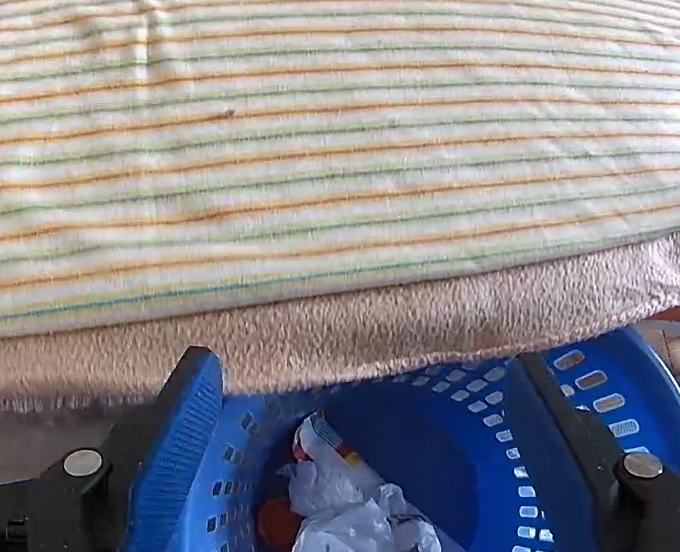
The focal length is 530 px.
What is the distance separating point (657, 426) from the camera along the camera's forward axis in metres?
0.23

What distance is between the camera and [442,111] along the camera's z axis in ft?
0.61

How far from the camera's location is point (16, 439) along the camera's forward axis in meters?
0.39

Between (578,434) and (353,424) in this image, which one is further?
(353,424)

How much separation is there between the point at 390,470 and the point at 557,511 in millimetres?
360

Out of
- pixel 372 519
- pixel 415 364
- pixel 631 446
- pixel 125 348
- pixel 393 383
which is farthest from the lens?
pixel 393 383

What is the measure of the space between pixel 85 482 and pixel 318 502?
0.33 meters

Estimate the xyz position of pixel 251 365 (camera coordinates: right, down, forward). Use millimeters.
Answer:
(-25, 26, 150)

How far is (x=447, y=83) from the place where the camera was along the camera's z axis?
19.1 centimetres

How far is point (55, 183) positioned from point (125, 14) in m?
0.08

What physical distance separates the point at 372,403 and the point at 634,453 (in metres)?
0.35

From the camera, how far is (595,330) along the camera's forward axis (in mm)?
170

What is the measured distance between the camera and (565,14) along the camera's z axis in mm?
214

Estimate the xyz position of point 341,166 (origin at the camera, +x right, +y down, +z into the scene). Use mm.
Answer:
(0, -36, 171)

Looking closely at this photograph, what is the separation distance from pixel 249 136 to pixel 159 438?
0.11m

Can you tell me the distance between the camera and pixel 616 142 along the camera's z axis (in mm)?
194

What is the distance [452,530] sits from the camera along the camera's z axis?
0.41m

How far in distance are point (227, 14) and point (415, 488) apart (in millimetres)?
378

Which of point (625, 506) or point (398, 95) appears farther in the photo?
point (398, 95)

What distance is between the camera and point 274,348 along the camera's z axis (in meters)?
0.15

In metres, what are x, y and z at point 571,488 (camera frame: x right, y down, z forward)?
(0.038, 0.036, 0.077)

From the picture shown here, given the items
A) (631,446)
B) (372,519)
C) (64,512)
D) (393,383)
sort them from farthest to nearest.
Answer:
(393,383) > (372,519) > (631,446) > (64,512)
